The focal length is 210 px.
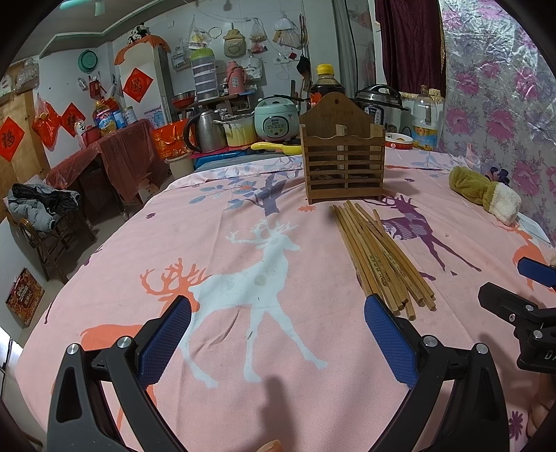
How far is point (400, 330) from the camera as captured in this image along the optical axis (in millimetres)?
74

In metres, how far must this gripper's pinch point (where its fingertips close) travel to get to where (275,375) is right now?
0.070

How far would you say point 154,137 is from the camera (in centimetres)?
166.4

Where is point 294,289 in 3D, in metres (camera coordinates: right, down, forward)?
(0.015, 0.053, 0.211)

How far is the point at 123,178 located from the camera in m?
1.333

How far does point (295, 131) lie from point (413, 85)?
2.183 feet

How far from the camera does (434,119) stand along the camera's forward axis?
587 mm

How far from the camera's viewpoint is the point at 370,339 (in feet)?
0.501

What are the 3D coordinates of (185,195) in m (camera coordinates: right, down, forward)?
(-0.234, -0.102, 0.488)

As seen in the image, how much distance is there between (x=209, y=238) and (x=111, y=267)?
17.7 centimetres

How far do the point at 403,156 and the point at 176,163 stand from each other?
1876 mm

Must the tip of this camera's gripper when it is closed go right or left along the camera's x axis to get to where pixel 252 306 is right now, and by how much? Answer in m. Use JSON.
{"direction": "left", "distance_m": 0.026}

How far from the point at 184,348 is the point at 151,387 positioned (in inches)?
2.01

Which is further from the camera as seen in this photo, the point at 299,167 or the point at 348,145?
the point at 299,167

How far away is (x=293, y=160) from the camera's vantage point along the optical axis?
603mm

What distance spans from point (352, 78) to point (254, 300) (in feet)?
7.928

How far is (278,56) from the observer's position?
5.696ft

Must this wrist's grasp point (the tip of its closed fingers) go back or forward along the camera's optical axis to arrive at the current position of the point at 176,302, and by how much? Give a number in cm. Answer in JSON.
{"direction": "back", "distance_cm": 3.3}

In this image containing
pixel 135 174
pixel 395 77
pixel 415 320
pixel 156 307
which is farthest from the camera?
pixel 135 174

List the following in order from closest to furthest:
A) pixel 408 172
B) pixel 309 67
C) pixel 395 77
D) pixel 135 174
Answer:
pixel 408 172 < pixel 395 77 < pixel 135 174 < pixel 309 67

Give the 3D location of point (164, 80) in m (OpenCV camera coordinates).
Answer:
(-1.297, -1.769, 1.668)

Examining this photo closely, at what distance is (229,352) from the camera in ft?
0.508

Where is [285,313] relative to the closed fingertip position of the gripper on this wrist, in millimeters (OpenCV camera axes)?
(6, 36, 56)

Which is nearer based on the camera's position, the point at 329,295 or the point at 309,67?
the point at 329,295

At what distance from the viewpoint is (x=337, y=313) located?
0.181 metres

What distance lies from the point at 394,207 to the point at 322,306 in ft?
0.812

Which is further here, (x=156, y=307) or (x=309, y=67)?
(x=309, y=67)
